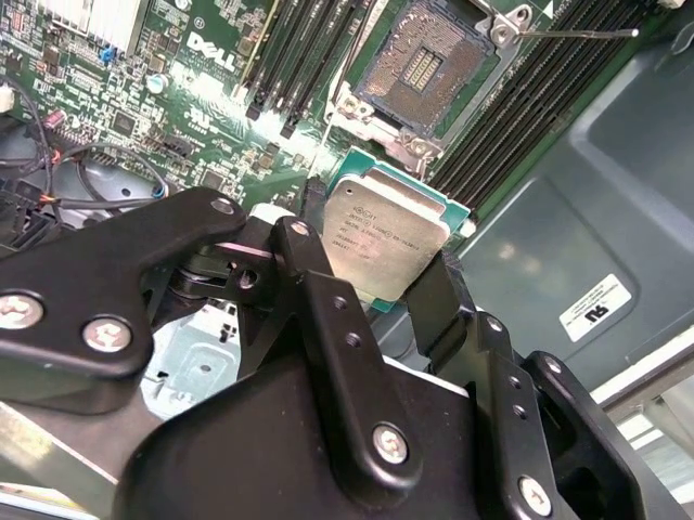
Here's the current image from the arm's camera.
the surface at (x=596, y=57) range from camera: 0.22 metres
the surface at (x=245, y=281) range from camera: 0.11 metres
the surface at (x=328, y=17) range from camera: 0.21 metres
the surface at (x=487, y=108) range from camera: 0.24 metres
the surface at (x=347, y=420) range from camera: 0.06 metres
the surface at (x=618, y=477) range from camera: 0.09 metres
